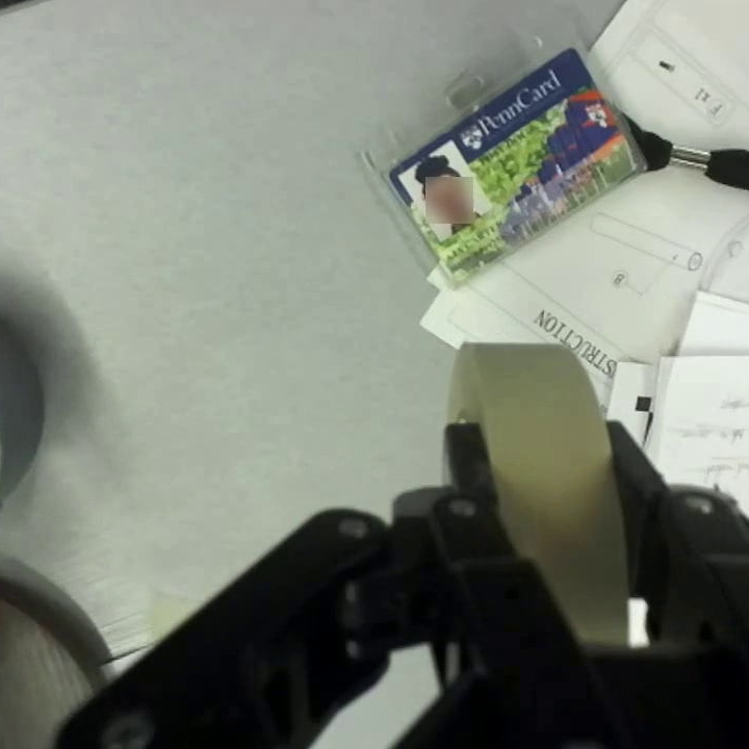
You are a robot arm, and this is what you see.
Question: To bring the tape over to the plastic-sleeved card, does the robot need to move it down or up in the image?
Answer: up

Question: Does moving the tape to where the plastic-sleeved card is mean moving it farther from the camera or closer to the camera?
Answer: farther

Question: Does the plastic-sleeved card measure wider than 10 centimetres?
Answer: Nope

